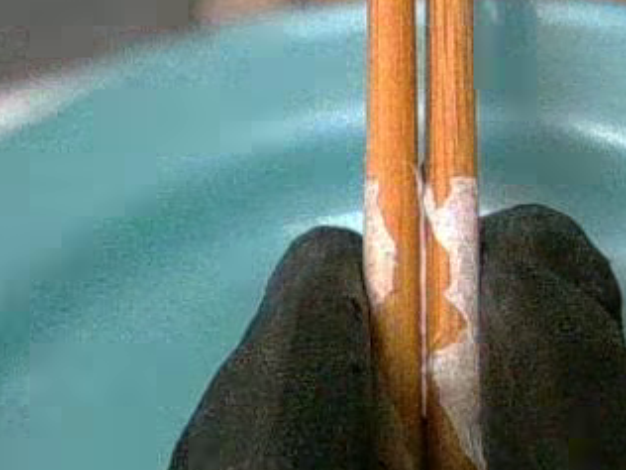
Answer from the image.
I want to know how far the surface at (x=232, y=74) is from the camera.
About 149 mm.

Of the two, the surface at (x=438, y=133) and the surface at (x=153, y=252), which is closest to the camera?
The surface at (x=438, y=133).

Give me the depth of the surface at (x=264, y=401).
About 66 mm.

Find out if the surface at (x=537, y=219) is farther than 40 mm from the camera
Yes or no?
Yes.

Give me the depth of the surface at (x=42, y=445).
About 134 mm.

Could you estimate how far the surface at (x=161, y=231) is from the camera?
About 149 mm.

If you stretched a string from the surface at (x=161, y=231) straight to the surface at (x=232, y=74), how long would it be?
About 32 mm.

